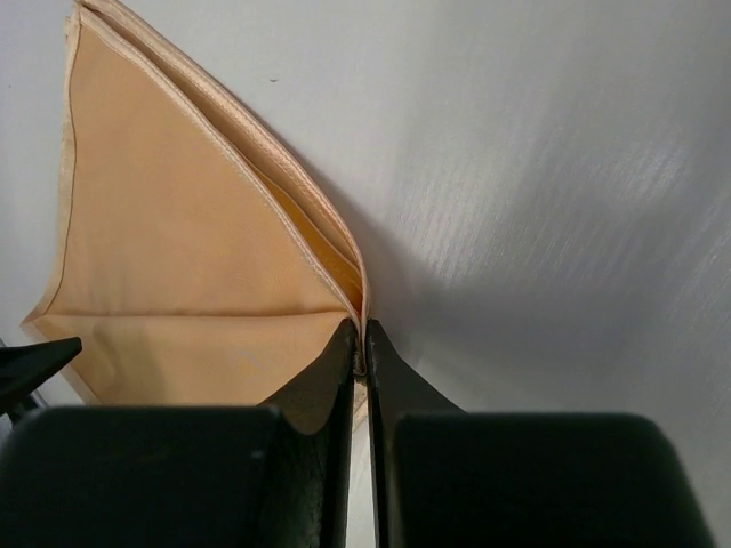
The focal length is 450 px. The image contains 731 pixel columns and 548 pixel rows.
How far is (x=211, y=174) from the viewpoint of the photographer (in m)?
0.192

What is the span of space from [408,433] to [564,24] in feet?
0.350

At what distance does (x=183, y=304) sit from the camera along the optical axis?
0.749 ft

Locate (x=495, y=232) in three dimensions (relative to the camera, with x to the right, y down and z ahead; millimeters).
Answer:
(35, -11, 123)

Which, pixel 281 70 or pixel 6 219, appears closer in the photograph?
pixel 281 70

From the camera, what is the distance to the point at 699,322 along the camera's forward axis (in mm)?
99

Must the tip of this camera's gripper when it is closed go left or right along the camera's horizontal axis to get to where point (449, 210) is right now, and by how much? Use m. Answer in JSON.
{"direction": "right", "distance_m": 0.027}

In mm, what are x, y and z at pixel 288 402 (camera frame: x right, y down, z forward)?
(-14, 23, 80)

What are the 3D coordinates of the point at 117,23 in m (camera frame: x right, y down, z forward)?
(-0.119, -0.119, 0.210)

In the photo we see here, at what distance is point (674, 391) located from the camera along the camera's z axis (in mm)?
104

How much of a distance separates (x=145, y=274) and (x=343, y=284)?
14.5cm

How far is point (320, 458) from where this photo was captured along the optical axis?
45 mm

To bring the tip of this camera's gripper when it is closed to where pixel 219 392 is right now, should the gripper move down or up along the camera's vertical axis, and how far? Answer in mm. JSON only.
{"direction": "down", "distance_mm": 41}

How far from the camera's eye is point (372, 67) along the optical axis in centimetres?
13.5

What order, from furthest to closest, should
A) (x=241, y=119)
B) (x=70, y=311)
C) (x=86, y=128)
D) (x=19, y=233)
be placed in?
(x=19, y=233)
(x=70, y=311)
(x=86, y=128)
(x=241, y=119)

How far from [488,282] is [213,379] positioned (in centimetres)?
15.6

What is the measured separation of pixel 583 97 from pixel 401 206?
57 millimetres

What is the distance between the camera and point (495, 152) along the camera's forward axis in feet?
0.388

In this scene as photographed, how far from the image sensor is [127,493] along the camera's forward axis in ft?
0.098

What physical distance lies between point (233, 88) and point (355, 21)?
0.206ft

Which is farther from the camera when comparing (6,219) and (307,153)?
(6,219)

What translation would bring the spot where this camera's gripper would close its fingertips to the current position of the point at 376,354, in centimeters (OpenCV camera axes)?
(0.5, 0.2, -3.9)

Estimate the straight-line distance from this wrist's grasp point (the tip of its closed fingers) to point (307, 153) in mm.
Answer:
64

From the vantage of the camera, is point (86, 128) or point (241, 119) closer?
point (241, 119)

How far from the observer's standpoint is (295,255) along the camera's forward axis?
170 mm

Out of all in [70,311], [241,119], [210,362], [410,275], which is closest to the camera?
[410,275]

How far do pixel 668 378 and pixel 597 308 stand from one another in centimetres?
2.2
